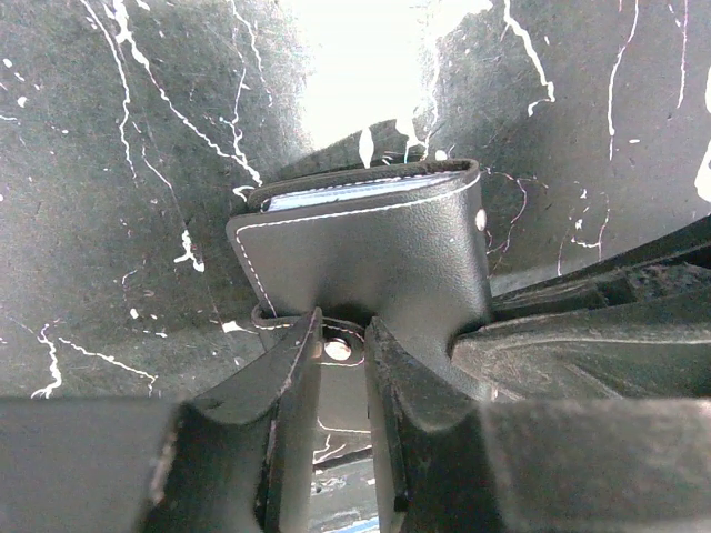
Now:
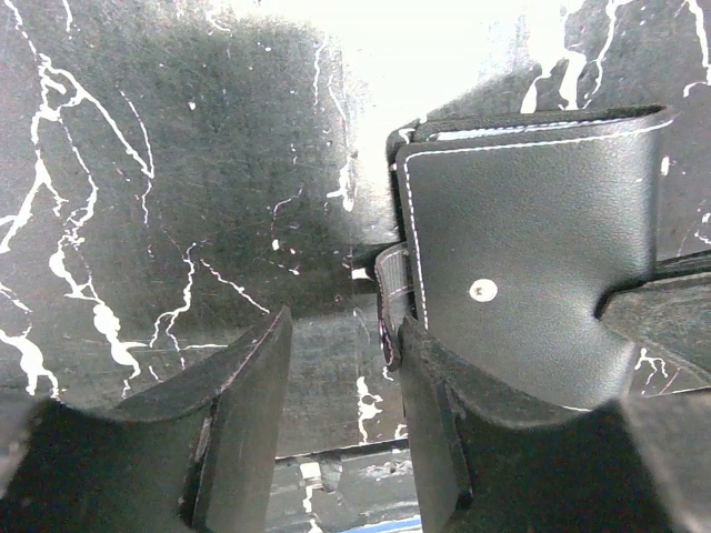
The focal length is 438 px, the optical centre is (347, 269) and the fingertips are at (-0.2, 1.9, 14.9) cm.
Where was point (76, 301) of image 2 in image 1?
out of view
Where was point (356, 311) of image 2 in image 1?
[238, 360]
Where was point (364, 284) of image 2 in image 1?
[239, 335]
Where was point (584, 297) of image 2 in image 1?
[434, 341]
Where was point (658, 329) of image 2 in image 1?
[496, 370]
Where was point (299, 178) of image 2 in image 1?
[139, 249]
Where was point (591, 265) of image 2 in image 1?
[432, 315]
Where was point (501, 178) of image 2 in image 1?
[328, 244]
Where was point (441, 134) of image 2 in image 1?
[273, 199]
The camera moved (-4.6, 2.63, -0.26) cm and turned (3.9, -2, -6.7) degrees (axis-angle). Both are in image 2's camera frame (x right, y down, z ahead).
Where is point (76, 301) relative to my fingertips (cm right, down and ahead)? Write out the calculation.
Same point in image 1: out of view, so can't triangulate
Depth ≈ 15.6 cm
Right of the camera ≈ -9.8 cm
Down from the camera ≈ 1.2 cm
From the fingertips = (right, down, depth) - fingertips = (-9.8, 1.2, 15.6) - (-0.2, 1.9, 14.9) = (-9.6, -0.7, 0.7) cm
Would the fingertips close on that exact spot? no
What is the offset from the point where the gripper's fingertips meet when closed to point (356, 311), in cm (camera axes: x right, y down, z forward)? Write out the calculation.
Same point in image 1: (238, 360)
Lens distortion: small
With the camera's turn undone = (238, 360) rotated by (-3.9, 2, 6.7) degrees = (241, 378)
Shift in x = 241 - 356 = -115 px
Pixels from centre = 241 - 347 = -106 px
Depth = (focal length · move right - pixels from centre · move ahead) / shift = (438 · (-4.6) - (-106) · (-0.26)) / (-115) = (-2014.8 - 27.56) / (-115) = -2042.36 / (-115) = 17.8 cm
Right of the camera = (x - centre x) · depth / focal length = (356 - 347) · 17.8 / 438 = 0.4 cm
Down from the camera = (y - centre y) · depth / focal length = (311 - 269) · 17.8 / 438 = 1.7 cm
From the fingertips = (right, down, depth) - fingertips = (0.4, 1.7, 17.8) - (-0.2, 1.9, 14.9) = (0.6, -0.2, 2.9) cm
Would the fingertips close on that exact spot? no
